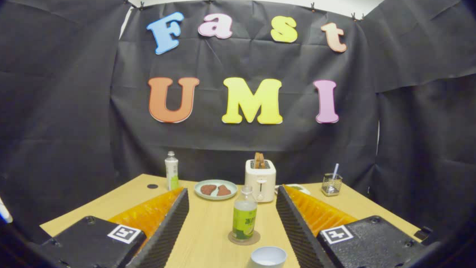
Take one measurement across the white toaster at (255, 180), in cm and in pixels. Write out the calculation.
Real size ≈ 12.3 cm
Edges: (244, 180), (275, 181)
Size in pixels = √((275 − 244)² + (181 − 180)²) = 31 px
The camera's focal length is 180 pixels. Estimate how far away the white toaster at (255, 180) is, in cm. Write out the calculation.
Depth = focal length × real size / size in pixels = 180 × 12.3 / 31 = 71.4 cm
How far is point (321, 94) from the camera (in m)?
1.04
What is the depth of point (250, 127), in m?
1.01
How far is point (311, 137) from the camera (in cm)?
101.0
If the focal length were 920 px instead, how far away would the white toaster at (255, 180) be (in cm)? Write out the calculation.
Depth = focal length × real size / size in pixels = 920 × 12.3 / 31 = 365.0 cm
